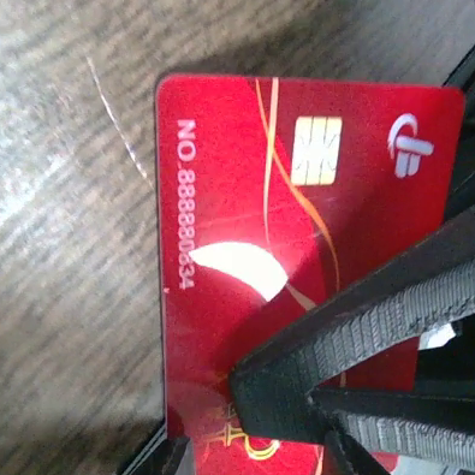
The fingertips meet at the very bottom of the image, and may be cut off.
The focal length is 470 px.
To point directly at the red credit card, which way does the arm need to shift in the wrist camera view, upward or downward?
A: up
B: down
A
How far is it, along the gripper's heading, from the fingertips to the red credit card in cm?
0.8 centimeters
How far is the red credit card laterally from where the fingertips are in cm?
0.6 centimeters to the right
